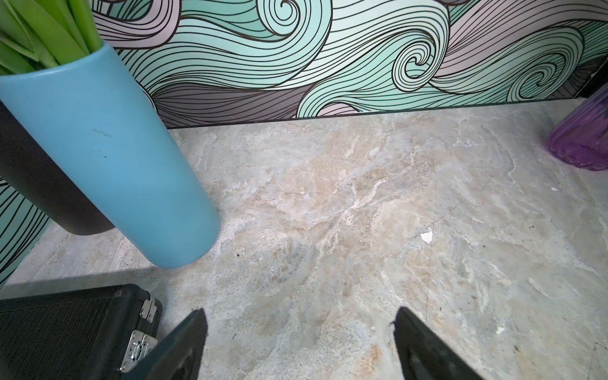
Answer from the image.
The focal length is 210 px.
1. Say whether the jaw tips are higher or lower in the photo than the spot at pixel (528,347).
In the photo, the jaw tips appear higher than the spot at pixel (528,347).
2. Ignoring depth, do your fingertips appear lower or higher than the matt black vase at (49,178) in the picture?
In the picture, the fingertips appear lower than the matt black vase at (49,178).
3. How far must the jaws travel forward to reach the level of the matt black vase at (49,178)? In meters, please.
Still 0.167 meters.
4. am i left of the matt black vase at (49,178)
no
